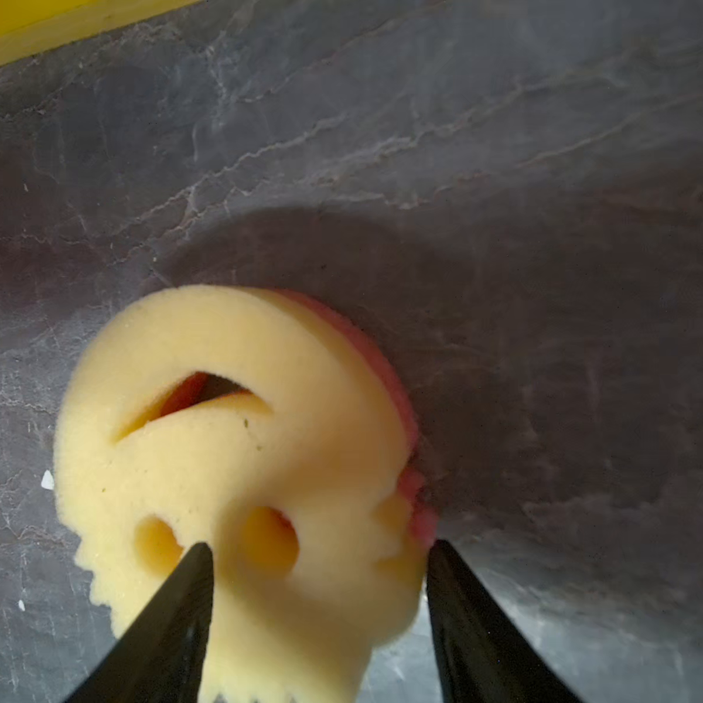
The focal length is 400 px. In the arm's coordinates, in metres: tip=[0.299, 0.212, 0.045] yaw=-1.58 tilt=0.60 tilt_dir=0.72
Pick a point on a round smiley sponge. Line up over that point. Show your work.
Round smiley sponge: pixel (265, 470)
Where the gripper would land: (309, 567)
Gap right in the picture ≈ -0.009 m
Gap up in the picture ≈ 0.023 m
Picture right, in the arm's axes = (cos(yaw), sin(yaw)) = (cos(-1.58), sin(-1.58)) = (-0.009, -1.000)
Picture up, in the arm's axes = (-sin(yaw), cos(yaw)) = (1.000, -0.009)
Move = gap right · picture right + gap up · picture up = -0.009 · (-0.009, -1.000) + 0.023 · (1.000, -0.009) = (0.023, 0.009) m
Goal = tip + move = (0.299, 0.212) + (0.023, 0.009) = (0.322, 0.221) m
Distance to move = √(0.023² + 0.009²) = 0.025 m
Lined up before moving (within 0.02 m)? 0.025 ≥ 0.02, so no
